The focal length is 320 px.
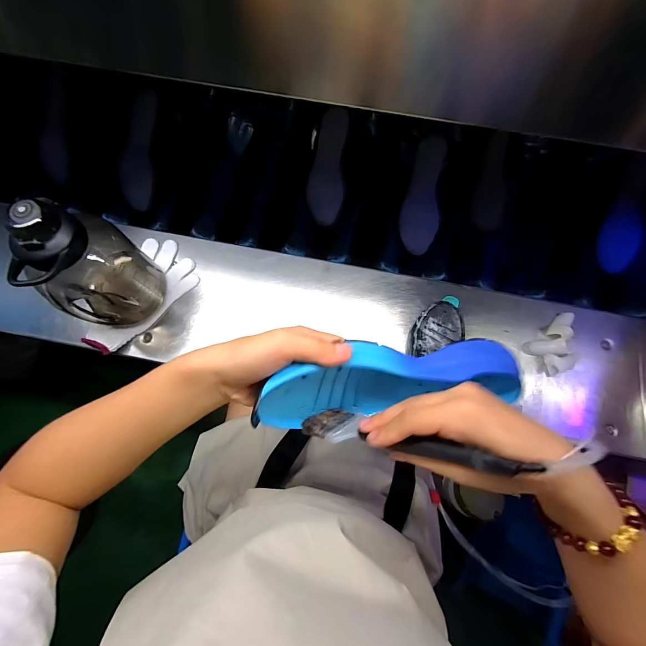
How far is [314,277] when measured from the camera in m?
0.571

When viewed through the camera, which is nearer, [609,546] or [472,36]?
[609,546]

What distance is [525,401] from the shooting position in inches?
20.65

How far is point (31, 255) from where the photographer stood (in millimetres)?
364

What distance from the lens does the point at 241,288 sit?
1.885 ft

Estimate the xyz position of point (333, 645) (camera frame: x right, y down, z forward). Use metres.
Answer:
(0.005, 0.171, 0.169)

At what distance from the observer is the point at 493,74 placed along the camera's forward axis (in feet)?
1.723

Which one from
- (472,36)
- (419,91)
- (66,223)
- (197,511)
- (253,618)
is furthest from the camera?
(419,91)

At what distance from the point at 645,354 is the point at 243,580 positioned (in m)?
0.711

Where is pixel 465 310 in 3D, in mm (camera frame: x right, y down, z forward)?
(256, -22, 570)

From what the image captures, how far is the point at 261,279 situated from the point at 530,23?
564mm

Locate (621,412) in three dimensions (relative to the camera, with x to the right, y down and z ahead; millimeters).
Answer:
(497, 148, 528)

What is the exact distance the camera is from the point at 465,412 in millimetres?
202

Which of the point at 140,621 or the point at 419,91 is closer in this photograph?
the point at 140,621

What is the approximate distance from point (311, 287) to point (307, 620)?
454mm

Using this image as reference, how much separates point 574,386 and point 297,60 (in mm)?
776

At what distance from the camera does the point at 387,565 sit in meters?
0.274

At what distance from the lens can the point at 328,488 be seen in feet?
1.247

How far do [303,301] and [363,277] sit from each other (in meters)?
0.117

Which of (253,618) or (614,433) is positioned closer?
(253,618)

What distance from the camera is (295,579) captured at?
0.202 m

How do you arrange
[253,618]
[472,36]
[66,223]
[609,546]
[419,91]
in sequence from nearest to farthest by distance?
[253,618] < [609,546] < [66,223] < [472,36] < [419,91]

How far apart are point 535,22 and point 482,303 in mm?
418
